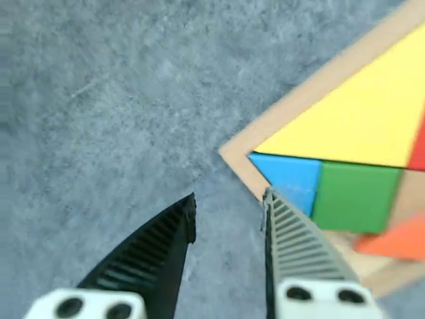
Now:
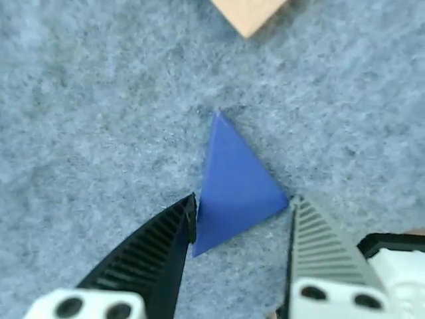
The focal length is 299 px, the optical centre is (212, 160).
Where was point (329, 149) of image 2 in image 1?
out of view
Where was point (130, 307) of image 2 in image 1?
on the gripper
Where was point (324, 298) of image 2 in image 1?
on the gripper
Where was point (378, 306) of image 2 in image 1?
on the gripper
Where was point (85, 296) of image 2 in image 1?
on the gripper
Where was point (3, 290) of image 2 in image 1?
out of view
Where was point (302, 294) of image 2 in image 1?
on the gripper
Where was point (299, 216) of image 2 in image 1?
on the gripper
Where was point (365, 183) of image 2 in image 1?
out of view
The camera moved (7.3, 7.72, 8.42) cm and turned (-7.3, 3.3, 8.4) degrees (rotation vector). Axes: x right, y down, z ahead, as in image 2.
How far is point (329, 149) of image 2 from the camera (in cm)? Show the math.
Same point in image 1: out of view, so can't triangulate
Depth by eye ≈ 11.5 cm
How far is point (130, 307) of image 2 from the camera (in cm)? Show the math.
Same point in image 1: it moves with the camera, so can't triangulate
Depth by eye ≈ 7.1 cm
